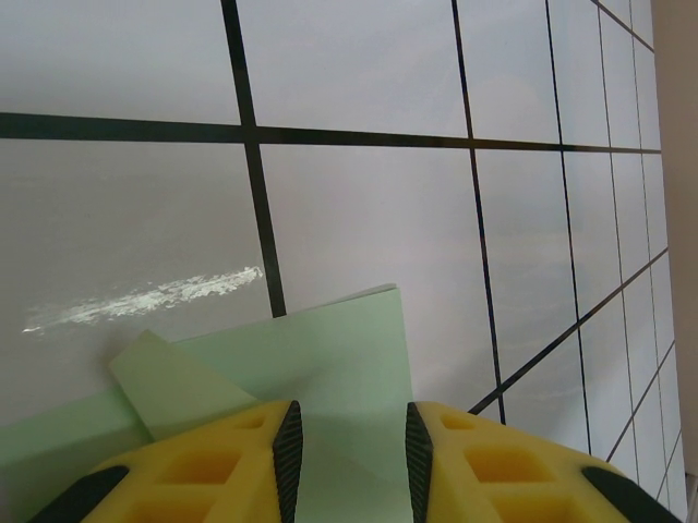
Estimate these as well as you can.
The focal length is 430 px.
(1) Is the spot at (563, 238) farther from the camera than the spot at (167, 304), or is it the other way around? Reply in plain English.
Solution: Depth comparison of the spot at (563, 238) and the spot at (167, 304): the farther is the spot at (563, 238).
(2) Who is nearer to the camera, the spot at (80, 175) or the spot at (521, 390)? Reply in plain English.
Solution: Between the spot at (80, 175) and the spot at (521, 390), the one that comes first in depth is the spot at (80, 175).
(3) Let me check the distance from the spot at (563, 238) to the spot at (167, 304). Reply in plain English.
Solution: The spot at (563, 238) and the spot at (167, 304) are 21.4 cm apart.
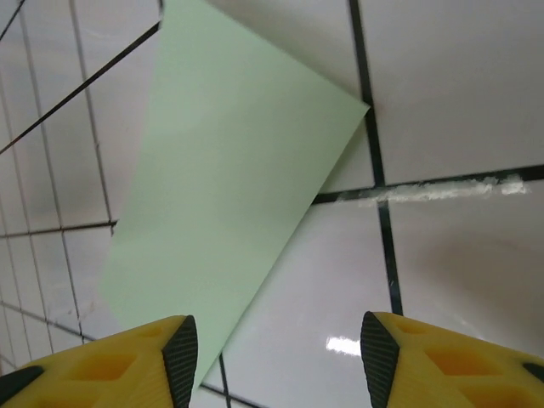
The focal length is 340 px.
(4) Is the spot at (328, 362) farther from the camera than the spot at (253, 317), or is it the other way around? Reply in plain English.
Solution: Depth comparison of the spot at (328, 362) and the spot at (253, 317): the farther is the spot at (253, 317).
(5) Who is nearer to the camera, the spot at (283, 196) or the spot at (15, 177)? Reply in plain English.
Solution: Between the spot at (283, 196) and the spot at (15, 177), the one that comes first in depth is the spot at (283, 196).
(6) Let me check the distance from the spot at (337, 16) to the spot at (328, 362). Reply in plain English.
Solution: The spot at (337, 16) and the spot at (328, 362) are 12.9 cm apart.
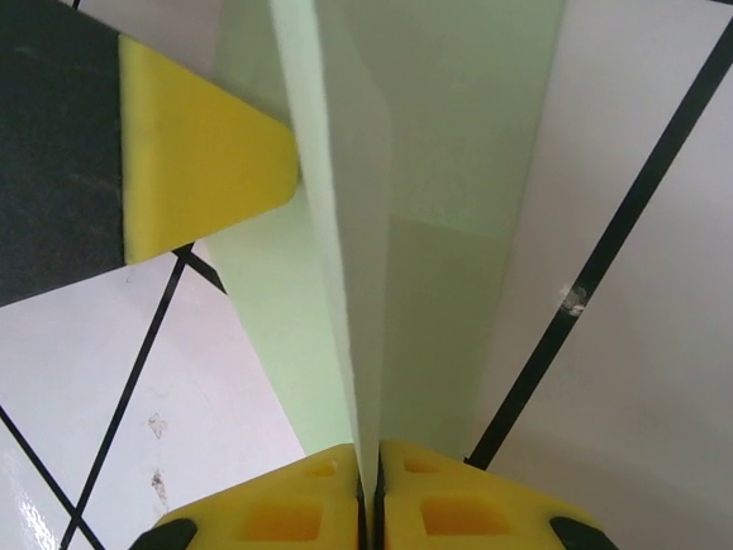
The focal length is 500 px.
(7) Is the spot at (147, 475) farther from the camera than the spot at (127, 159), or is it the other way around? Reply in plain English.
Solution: Depth comparison of the spot at (147, 475) and the spot at (127, 159): the farther is the spot at (147, 475).
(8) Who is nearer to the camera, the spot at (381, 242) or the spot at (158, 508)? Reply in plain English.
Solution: Between the spot at (381, 242) and the spot at (158, 508), the one that comes first in depth is the spot at (381, 242).
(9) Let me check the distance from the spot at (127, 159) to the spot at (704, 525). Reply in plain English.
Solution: The spot at (127, 159) and the spot at (704, 525) are 11.4 cm apart.
